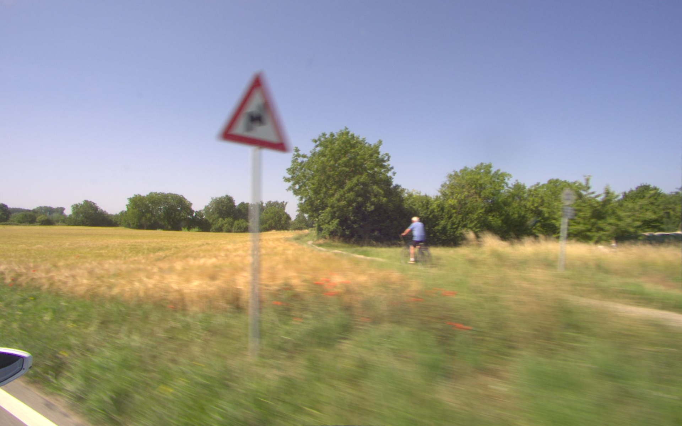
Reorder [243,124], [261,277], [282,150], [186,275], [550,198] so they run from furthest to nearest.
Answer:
[550,198] > [186,275] > [261,277] > [282,150] > [243,124]

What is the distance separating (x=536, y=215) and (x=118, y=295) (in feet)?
154

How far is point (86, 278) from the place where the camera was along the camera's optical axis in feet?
23.9

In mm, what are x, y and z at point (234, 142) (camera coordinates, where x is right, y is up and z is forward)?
(-979, 672, 3185)

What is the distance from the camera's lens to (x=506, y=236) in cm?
4009

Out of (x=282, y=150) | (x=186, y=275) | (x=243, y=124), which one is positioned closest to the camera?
(x=243, y=124)

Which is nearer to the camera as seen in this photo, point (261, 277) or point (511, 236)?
point (261, 277)

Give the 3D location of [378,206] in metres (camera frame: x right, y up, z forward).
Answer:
(3.32, 1.16, 31.53)

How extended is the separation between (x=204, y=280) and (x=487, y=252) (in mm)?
9111

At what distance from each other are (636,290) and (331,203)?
938 inches

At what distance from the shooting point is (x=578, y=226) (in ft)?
64.1

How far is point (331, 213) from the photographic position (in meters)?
30.1

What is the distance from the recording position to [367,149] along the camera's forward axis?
106 ft

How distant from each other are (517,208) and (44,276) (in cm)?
4222

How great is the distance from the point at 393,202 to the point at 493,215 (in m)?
13.6

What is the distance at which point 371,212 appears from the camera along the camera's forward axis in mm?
34327

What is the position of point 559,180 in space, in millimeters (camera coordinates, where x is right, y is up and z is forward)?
(31476, 5447, 50417)

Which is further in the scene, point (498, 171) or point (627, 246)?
point (498, 171)

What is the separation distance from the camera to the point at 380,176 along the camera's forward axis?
36172mm

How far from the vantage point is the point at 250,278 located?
5.48 metres

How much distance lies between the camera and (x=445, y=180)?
39581 mm

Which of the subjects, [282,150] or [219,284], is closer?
[282,150]

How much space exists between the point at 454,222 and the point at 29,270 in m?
33.7
